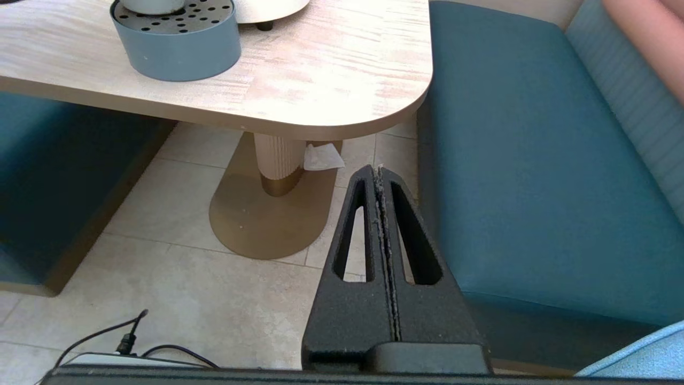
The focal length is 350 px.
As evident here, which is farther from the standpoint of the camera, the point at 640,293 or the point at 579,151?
the point at 579,151

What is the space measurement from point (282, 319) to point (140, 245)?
1.571 ft

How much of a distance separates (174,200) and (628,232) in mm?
1182

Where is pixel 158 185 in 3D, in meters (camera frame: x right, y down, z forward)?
(-0.605, -0.022, 1.141)

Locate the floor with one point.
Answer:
(177, 257)

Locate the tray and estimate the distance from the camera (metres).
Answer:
(177, 45), 0.321 metres

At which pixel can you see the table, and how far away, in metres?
(321, 69), 0.388 metres

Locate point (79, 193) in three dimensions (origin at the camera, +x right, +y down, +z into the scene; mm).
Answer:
(-671, 2, 880)

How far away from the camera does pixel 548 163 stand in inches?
28.80

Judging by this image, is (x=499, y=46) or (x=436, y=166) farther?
(x=499, y=46)

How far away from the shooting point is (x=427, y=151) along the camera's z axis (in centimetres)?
91.2

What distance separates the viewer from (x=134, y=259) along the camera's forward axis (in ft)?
3.212

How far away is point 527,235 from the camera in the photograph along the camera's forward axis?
61.4 centimetres

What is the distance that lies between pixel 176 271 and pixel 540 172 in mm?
953

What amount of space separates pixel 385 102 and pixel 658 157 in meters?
0.808

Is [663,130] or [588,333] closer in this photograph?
[588,333]

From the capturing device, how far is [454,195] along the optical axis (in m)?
0.692

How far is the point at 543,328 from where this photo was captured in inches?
24.37

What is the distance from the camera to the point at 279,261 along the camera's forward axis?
101.0 centimetres

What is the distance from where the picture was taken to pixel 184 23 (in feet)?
1.086
